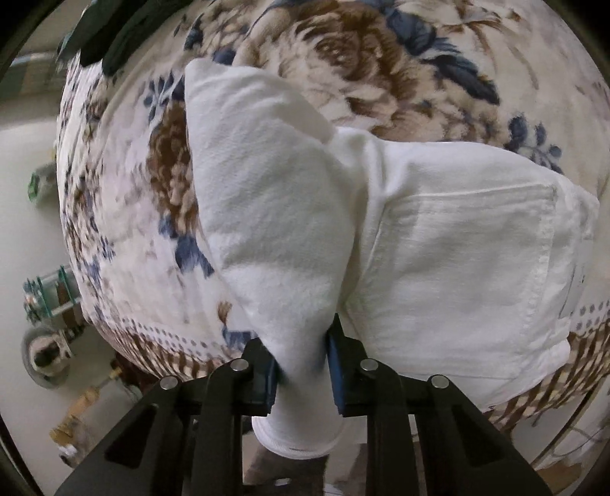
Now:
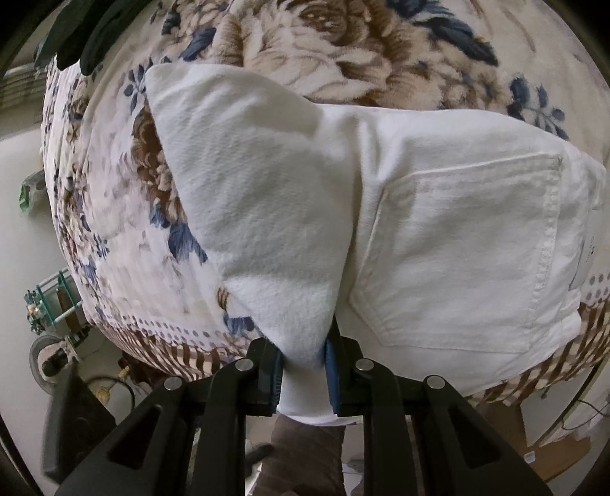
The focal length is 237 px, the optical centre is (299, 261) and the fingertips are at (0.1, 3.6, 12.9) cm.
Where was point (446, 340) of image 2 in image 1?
[438, 364]
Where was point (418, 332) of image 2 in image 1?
[410, 355]
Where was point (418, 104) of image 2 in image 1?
[419, 142]
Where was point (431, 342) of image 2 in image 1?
[423, 366]
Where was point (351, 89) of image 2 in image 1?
[358, 124]
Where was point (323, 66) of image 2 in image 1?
[333, 100]
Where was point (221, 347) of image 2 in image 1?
[217, 358]
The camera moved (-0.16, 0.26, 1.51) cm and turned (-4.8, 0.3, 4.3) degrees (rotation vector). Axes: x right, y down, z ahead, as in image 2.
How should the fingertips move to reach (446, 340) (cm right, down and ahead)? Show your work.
Same point in image 1: (438, 364)
Lens distortion: too large to triangulate
Depth ≈ 15.2 cm
Right of the camera ≈ 11.5 cm
Down from the camera ≈ 6.2 cm
Offset = (right, down, depth) − fingertips = (11.5, 6.2, 15.2) − (0.1, 3.6, 12.9) = (11.4, 2.6, 2.3) cm
Would closing now pinch that exact spot? no
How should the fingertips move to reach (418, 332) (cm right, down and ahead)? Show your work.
Same point in image 1: (410, 355)
Lens distortion: too large to triangulate
Depth ≈ 15.9 cm
Right of the camera ≈ 9.0 cm
Down from the camera ≈ 5.4 cm
Offset = (right, down, depth) − fingertips = (9.0, 5.4, 15.9) − (0.1, 3.6, 12.9) = (8.9, 1.8, 3.0) cm
Would closing now pinch that exact spot? no
